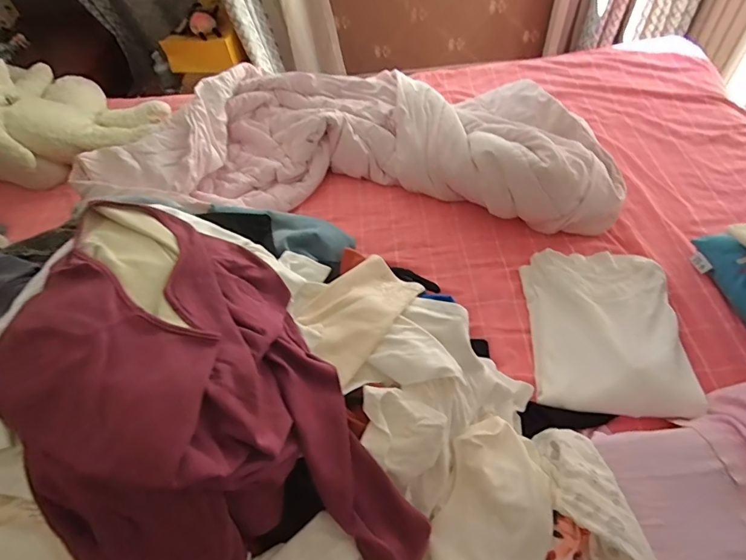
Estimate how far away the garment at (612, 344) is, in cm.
78.7
